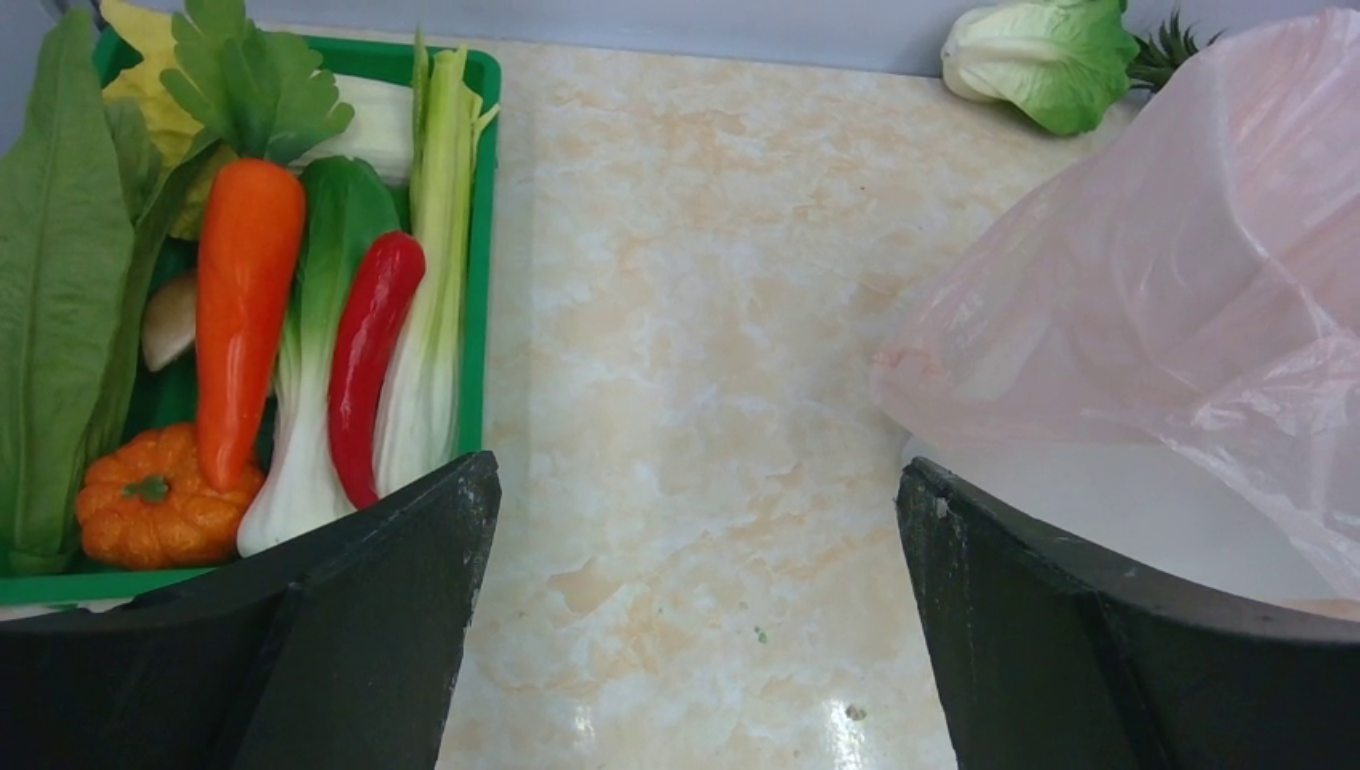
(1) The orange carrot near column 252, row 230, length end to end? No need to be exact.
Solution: about 16cm
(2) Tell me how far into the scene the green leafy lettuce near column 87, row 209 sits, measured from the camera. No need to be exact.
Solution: about 32cm
